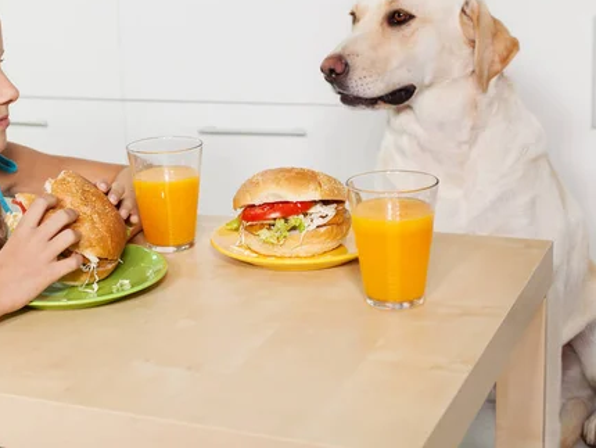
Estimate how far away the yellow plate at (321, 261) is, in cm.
132.7
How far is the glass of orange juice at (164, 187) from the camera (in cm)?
143.4
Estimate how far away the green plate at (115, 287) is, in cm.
128.8
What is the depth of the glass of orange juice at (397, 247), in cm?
118.0
